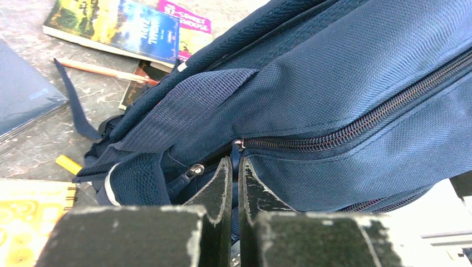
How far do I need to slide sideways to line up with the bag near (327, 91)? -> 5.2cm right
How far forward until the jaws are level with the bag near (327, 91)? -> 2.5cm
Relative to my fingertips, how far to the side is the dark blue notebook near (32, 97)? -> 27.1cm left
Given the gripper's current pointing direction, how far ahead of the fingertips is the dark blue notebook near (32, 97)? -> 15.8cm
